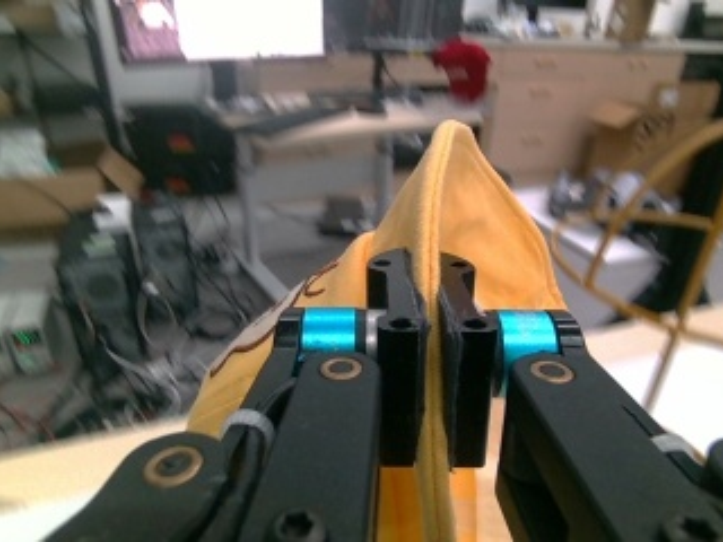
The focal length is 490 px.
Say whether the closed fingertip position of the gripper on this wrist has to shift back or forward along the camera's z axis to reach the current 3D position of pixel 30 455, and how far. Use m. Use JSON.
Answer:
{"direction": "forward", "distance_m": 0.267}

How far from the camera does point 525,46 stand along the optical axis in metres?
2.62

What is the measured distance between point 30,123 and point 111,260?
160.4cm

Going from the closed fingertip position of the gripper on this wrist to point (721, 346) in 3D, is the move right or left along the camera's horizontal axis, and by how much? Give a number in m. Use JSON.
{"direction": "right", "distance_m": 0.360}

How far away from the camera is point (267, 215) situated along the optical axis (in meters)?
2.53

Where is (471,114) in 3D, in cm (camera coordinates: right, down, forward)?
(36.0, -51.6, 160.4)

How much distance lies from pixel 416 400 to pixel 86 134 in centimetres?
279.3

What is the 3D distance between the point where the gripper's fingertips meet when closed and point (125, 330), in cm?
146.6

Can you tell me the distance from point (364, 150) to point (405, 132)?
0.52 metres

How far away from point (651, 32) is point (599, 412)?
13.169 ft

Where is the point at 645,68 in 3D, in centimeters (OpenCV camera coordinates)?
(173.4, -123.8, 295.3)

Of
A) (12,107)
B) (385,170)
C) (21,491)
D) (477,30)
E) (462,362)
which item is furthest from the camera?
(477,30)

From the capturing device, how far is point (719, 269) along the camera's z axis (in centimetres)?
212.5

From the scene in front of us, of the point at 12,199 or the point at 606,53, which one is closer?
the point at 12,199

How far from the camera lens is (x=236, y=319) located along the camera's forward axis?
1.68 m

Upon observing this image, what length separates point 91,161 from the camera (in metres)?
2.30

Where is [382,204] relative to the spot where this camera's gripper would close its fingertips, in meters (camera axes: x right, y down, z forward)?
(0.079, -0.287, 1.947)

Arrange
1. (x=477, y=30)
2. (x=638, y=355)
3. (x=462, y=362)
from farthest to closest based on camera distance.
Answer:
(x=477, y=30) → (x=638, y=355) → (x=462, y=362)

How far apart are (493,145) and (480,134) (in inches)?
4.80

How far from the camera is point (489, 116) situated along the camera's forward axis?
2.71 m

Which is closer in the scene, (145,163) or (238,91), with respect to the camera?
(238,91)

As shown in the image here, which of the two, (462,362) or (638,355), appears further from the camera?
(638,355)

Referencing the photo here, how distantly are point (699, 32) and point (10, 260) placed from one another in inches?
174.63

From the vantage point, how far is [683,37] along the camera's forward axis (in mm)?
3425

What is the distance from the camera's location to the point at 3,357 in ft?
4.48

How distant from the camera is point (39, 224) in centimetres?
209.2

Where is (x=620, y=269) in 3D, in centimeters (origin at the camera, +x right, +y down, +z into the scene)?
(108.6, -0.5, 203.6)
